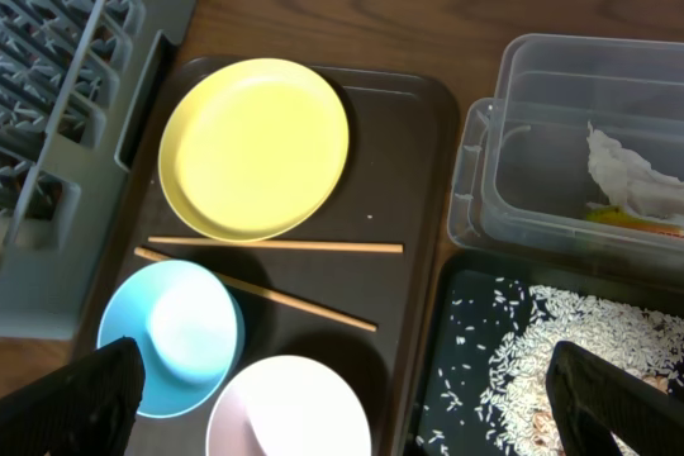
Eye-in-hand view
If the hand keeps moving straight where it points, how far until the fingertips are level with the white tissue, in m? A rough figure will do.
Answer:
Roughly 0.22 meters
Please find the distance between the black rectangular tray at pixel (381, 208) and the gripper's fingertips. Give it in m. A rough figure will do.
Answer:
Roughly 0.28 meters
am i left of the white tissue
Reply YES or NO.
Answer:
YES
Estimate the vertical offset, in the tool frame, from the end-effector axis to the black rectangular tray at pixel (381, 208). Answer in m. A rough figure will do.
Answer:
Down by 0.07 meters
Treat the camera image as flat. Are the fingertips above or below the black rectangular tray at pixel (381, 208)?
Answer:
Below
